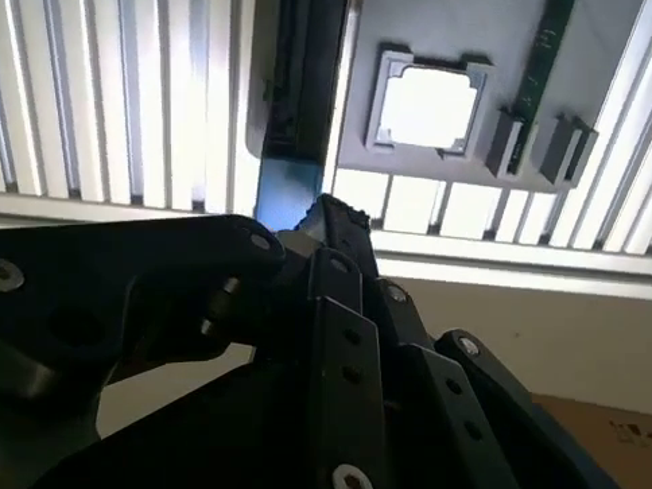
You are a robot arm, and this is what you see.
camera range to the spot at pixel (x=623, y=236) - 36.8 cm
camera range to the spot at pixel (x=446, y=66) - 29.8 cm
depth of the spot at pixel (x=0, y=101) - 31.7 cm
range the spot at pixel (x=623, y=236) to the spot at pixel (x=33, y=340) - 38.6 cm
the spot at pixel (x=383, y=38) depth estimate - 29.0 cm
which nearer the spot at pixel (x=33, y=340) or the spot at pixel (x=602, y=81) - The spot at pixel (x=33, y=340)
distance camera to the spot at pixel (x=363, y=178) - 34.1 cm
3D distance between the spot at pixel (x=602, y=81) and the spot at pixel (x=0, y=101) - 35.5 cm
